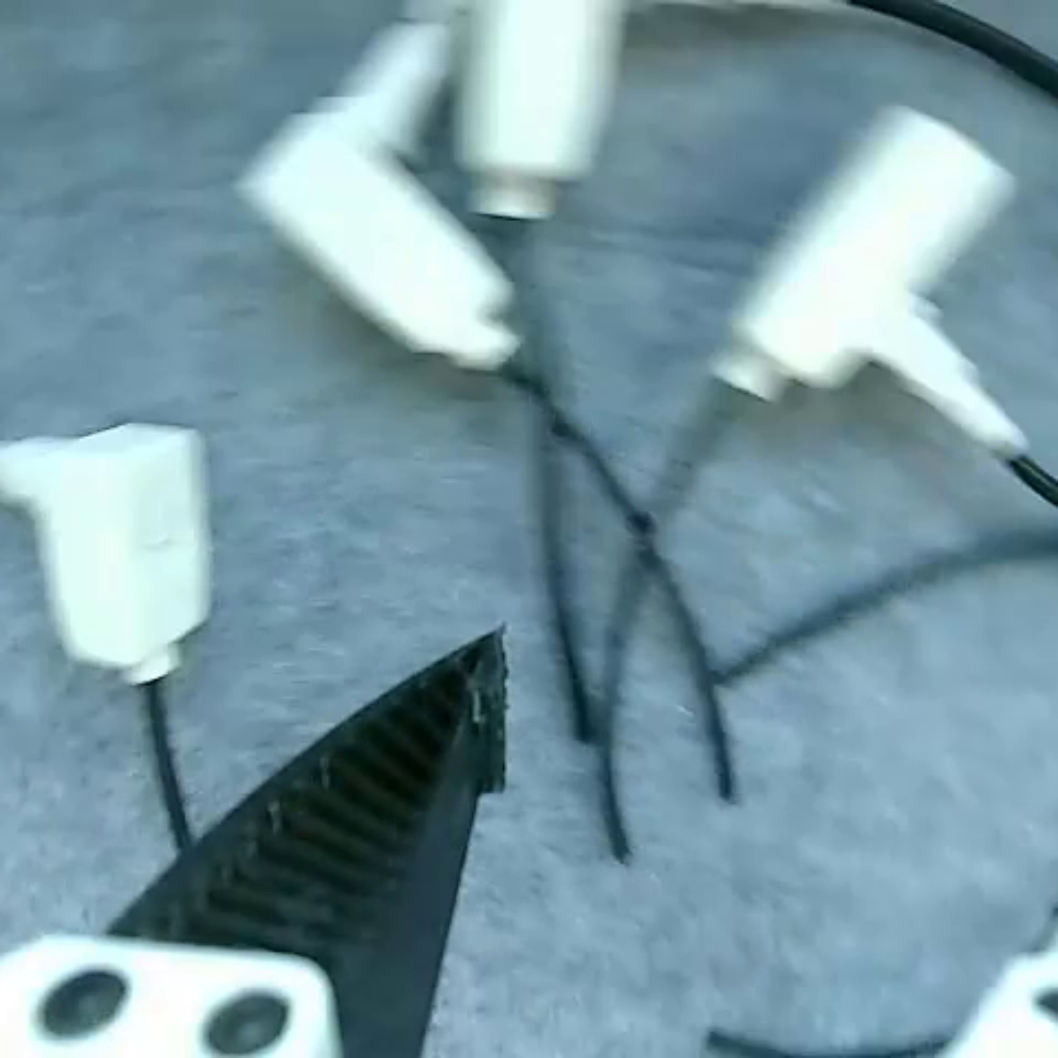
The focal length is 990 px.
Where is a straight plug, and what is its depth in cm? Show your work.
Location: (858, 247)
Opposite edges: (881, 364), (936, 119)
Size in the image = √((936 - 881)² + (364 - 119)²) = 251 px
Physical size ≈ 4.2 cm
Distance from the camera = focal length · physical size / size in the image = 990 · 4.2 / 251 = 16.6 cm
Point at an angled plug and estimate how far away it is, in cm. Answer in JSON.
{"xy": [124, 538], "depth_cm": 20.5}
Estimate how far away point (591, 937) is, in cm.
25.7
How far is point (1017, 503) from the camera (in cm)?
21.4
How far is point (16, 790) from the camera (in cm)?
25.9
